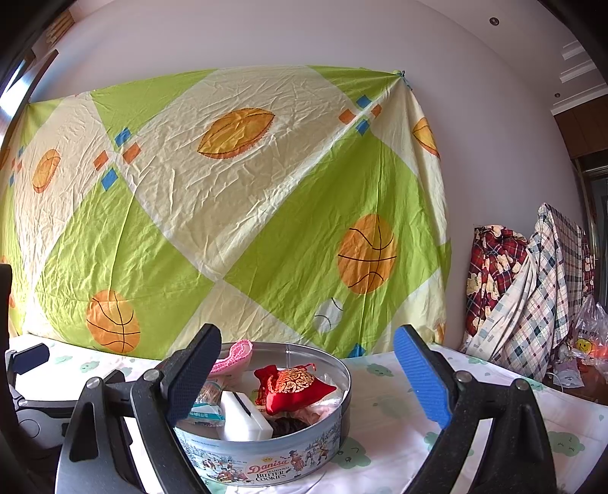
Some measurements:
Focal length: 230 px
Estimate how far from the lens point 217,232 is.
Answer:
0.400 metres.
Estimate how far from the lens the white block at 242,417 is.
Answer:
0.173 metres.
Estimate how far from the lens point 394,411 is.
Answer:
0.258 metres.
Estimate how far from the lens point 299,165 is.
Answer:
0.433 metres.
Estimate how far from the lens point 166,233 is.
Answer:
0.369 metres.
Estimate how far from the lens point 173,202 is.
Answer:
0.373 metres.
